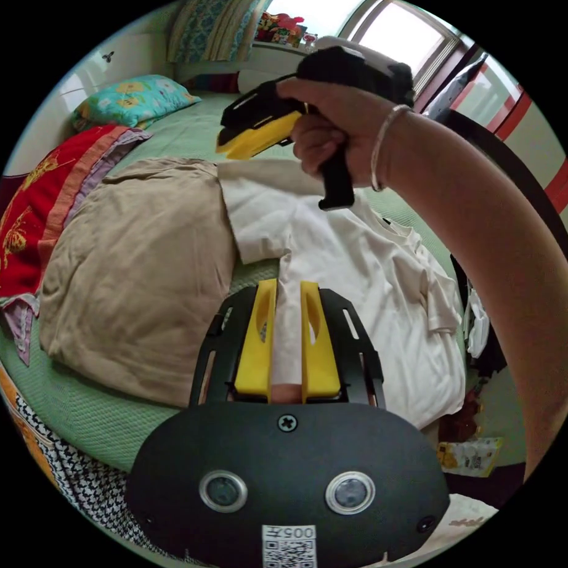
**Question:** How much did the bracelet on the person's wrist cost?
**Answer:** Can't tell from the photo

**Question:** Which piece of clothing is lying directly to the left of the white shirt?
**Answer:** A tan or beige garment is lying to the left of the white shirt.

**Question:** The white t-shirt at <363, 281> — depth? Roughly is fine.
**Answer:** Around 13 in.

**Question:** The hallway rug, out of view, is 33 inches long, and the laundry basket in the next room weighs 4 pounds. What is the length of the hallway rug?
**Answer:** 33 inches

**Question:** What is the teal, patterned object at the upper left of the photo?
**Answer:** A pillow

